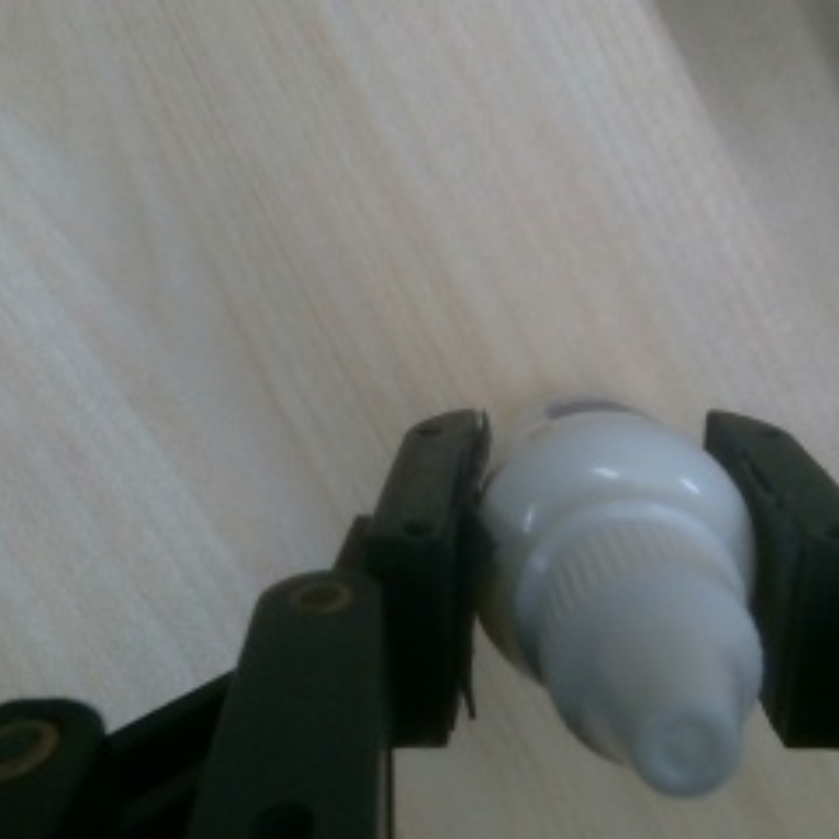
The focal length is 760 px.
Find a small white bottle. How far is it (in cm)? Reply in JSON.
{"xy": [617, 585], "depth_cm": 6.8}
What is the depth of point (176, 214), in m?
0.122
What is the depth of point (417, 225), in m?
0.124
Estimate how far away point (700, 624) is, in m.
0.064
